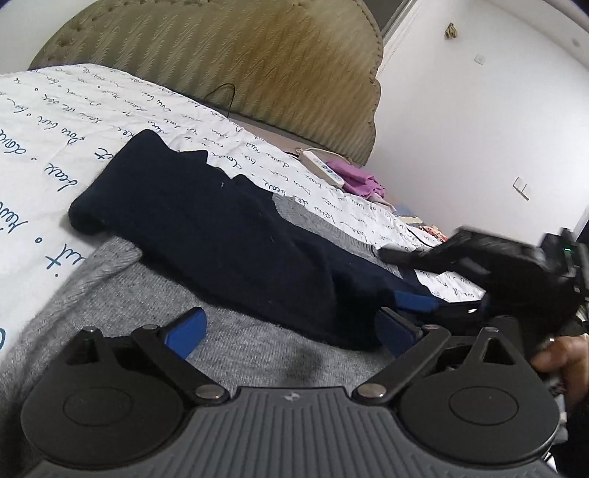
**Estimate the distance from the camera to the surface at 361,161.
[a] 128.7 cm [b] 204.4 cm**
b

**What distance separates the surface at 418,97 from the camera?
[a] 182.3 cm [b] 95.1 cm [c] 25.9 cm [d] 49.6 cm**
a

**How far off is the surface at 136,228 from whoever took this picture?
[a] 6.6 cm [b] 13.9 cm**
b

